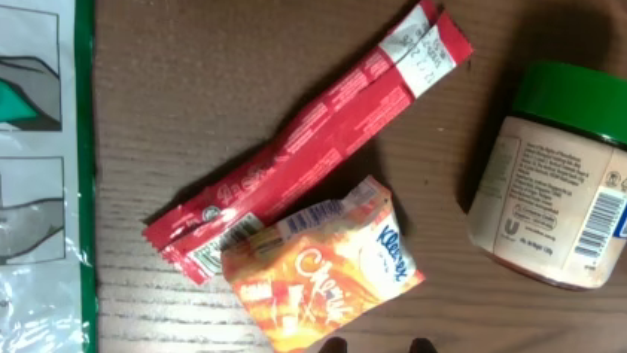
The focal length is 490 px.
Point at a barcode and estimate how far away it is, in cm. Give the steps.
Position in the image: (609, 204)
Opposite edges: (585, 256), (615, 192)
Span in pixels = sqrt((615 - 585)^2 + (256 - 192)^2) = 71 px
Real span ≈ 2.7 cm
Depth = focal length * real span / span in pixels = 490 * 2.7 / 71 = 18.6 cm
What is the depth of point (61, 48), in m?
0.160
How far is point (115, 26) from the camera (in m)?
0.171
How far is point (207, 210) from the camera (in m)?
0.191
